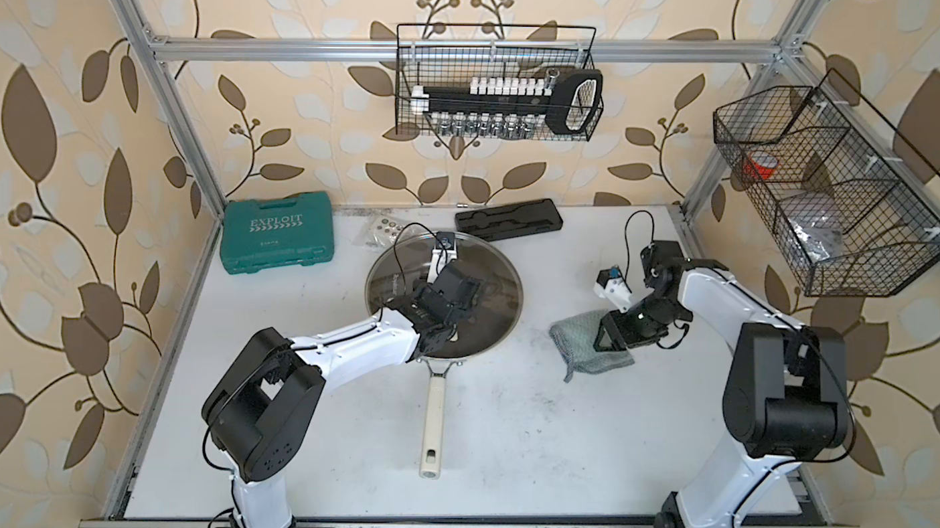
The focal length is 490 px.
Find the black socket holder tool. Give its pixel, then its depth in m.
(564, 102), 0.851 m
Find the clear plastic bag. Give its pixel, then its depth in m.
(821, 236), 0.737 m
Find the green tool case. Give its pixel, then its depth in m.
(297, 227), 1.125 m
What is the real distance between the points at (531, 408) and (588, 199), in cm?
58.9
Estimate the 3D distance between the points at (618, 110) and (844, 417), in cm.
73.7
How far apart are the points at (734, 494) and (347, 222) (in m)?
0.911
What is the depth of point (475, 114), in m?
0.867
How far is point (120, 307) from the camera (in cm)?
89.3
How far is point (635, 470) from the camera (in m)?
0.840
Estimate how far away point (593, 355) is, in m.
0.948
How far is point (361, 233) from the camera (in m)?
1.165
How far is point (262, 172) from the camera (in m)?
1.186
